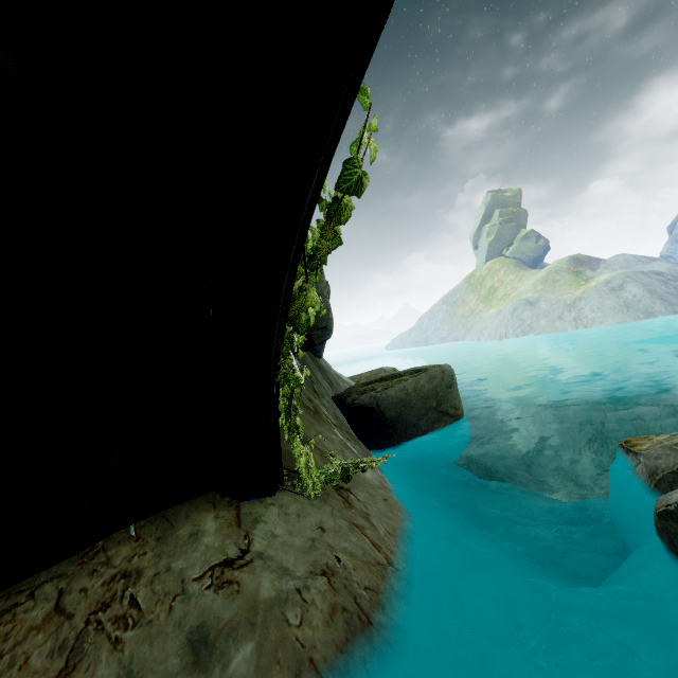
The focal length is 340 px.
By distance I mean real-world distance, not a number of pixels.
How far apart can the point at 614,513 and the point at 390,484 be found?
3.64 metres

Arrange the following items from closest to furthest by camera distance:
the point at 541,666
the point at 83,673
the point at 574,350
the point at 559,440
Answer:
the point at 83,673 → the point at 541,666 → the point at 559,440 → the point at 574,350

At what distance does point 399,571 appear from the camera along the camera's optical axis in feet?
12.3

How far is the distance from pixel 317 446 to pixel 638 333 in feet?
105

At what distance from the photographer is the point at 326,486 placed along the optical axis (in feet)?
15.1

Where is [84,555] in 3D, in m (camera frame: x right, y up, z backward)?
(-2.62, -2.22, -3.48)

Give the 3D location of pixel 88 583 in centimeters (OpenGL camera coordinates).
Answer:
(-240, -234, -324)

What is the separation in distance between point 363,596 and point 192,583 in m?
1.61

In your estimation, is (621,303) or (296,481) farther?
(621,303)

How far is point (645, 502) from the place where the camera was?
447 centimetres

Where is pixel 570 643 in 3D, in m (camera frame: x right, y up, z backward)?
(2.07, -2.72, -3.03)

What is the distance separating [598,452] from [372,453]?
794 inches

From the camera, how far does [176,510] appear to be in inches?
152

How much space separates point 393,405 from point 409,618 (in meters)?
4.68

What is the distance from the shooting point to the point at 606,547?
6.10 metres

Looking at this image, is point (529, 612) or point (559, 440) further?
point (559, 440)

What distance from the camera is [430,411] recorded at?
839 cm

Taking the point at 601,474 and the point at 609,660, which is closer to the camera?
the point at 609,660

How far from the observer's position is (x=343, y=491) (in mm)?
4645

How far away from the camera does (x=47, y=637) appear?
2910mm

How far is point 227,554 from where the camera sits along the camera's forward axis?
133 inches

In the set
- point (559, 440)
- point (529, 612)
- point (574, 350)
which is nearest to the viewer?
point (529, 612)

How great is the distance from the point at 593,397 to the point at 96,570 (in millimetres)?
27163
